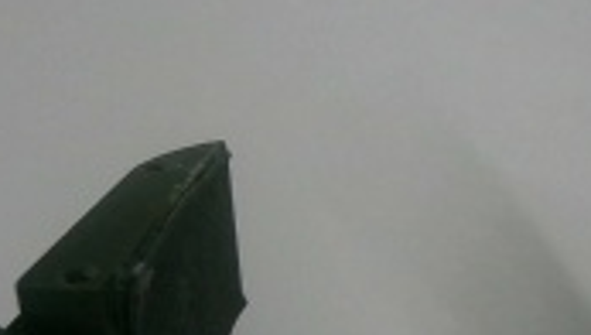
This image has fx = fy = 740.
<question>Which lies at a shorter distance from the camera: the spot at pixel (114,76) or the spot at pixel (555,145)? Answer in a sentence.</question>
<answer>Between the spot at pixel (114,76) and the spot at pixel (555,145), the one closer to the camera is the spot at pixel (555,145).</answer>
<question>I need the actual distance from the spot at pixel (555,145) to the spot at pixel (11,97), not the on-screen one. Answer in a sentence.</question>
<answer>The actual distance between the spot at pixel (555,145) and the spot at pixel (11,97) is close to 14.3 cm.</answer>
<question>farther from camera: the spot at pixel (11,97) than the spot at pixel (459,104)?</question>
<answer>yes</answer>
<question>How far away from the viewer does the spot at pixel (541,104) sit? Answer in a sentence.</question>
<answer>The z-distance from the camera to the spot at pixel (541,104) is 16.2 cm.</answer>
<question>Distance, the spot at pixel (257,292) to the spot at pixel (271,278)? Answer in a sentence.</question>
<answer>The Euclidean distance from the spot at pixel (257,292) to the spot at pixel (271,278) measures 0.4 cm.</answer>
